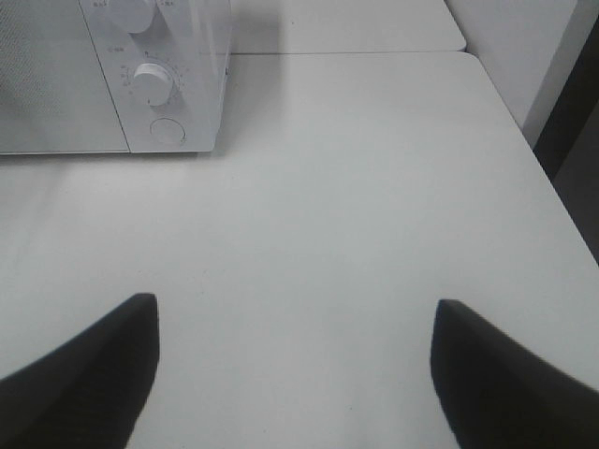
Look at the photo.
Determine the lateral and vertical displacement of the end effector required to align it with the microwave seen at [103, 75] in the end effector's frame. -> Jog 17.7 cm to the left and 3.1 cm up.
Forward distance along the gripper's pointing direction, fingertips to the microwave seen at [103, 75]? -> Estimated 36.1 cm.
